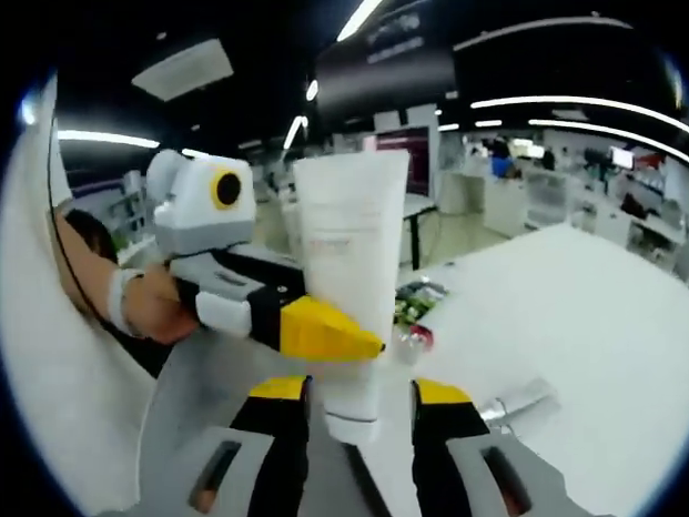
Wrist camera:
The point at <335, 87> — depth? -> 68.7 centimetres
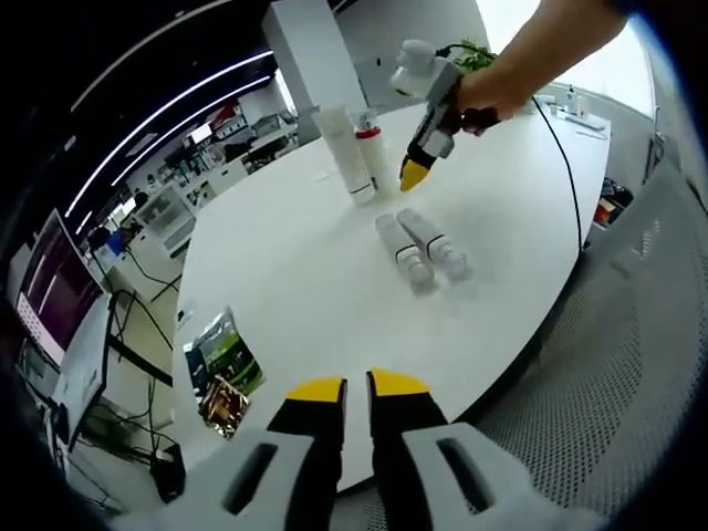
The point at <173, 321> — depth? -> 154.5 centimetres
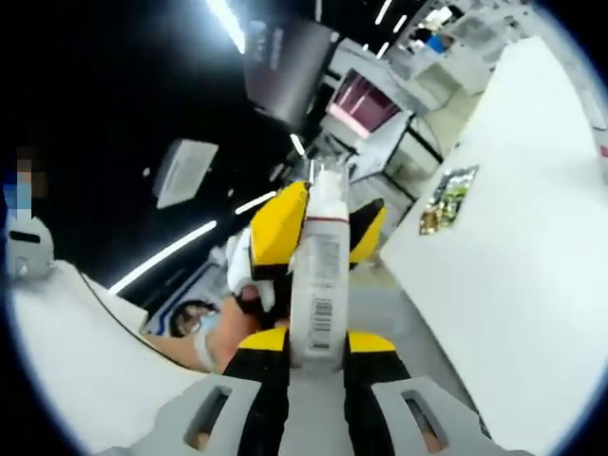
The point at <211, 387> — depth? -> 4.6 centimetres
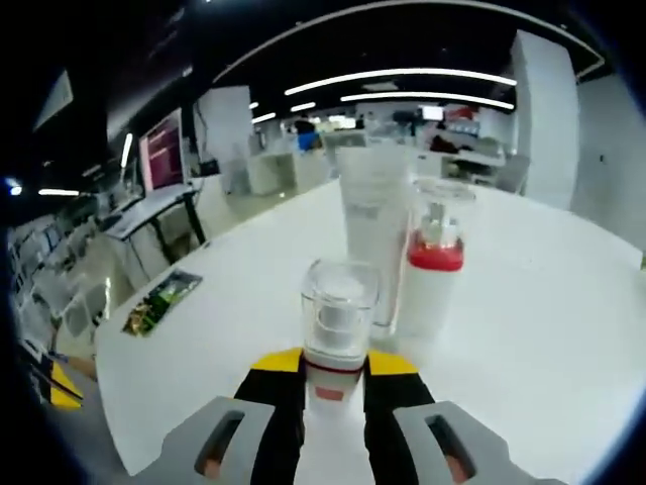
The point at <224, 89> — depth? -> 278.1 centimetres
